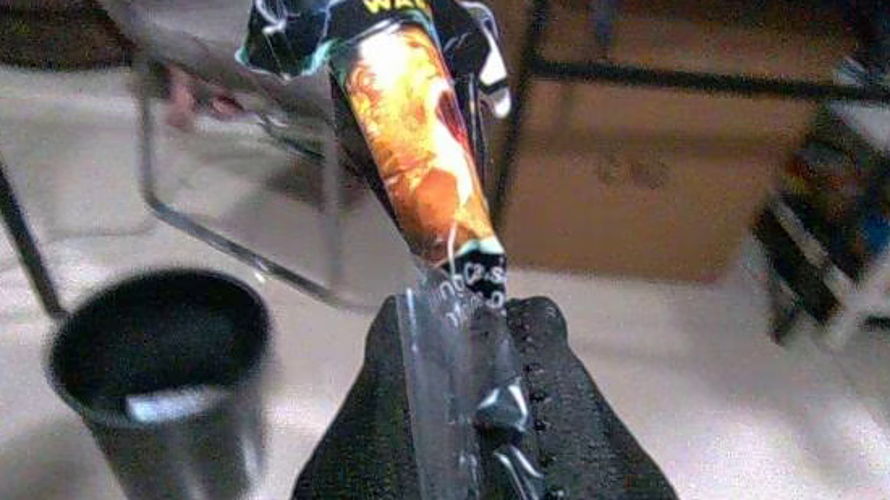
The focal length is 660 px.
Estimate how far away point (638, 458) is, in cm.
6.6
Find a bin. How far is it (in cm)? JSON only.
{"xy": [175, 377], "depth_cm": 92.0}
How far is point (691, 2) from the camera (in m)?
0.90
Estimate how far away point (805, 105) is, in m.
1.00
